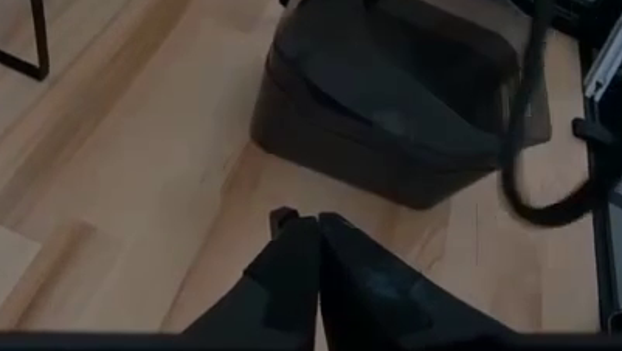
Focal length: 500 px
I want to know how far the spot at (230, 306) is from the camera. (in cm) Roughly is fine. about 7 cm
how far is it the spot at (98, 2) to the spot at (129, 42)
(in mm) about 55 mm
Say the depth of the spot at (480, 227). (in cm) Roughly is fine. about 46 cm
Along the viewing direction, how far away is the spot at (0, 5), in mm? about 407 mm
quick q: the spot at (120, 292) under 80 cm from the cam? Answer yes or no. yes
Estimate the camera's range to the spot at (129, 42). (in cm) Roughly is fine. about 43 cm
